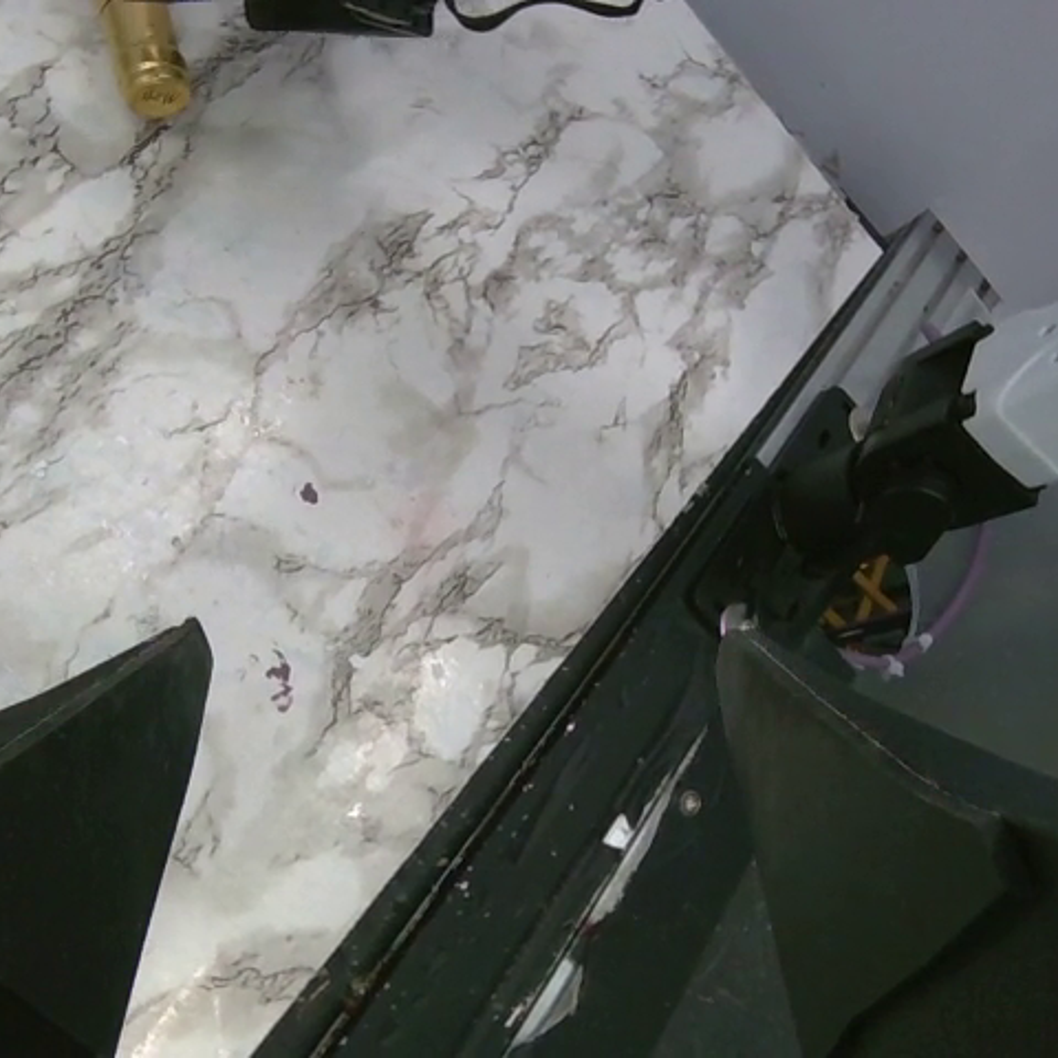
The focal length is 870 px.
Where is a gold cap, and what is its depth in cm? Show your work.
Position in the image: (153, 78)
Endpoints: (115, 64), (177, 48)
Size in the image = √((177 − 115)² + (64 − 48)²) = 64 px
Real size ≈ 2.6 cm
Distance from the camera = focal length × real size ÷ size in the image = 870 × 2.6 ÷ 64 = 35.3 cm
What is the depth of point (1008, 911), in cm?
6.5
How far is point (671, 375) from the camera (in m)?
0.498
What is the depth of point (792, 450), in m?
0.521
